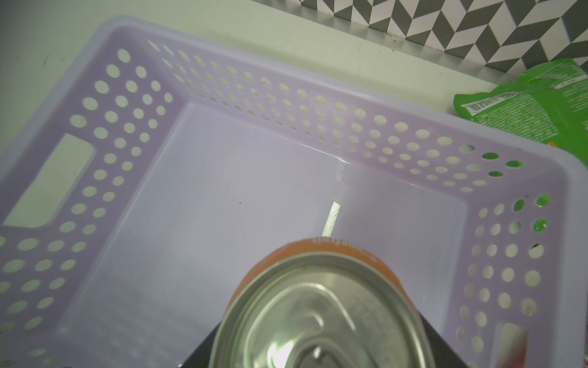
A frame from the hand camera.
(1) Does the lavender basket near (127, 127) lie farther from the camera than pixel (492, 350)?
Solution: yep
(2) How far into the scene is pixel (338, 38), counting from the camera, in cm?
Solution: 25.6 centimetres
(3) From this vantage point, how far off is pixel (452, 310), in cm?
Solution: 17.1 centimetres
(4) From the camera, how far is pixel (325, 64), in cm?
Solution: 24.3 centimetres
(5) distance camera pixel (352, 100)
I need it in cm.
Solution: 13.9 centimetres
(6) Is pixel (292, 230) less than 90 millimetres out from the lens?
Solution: nope
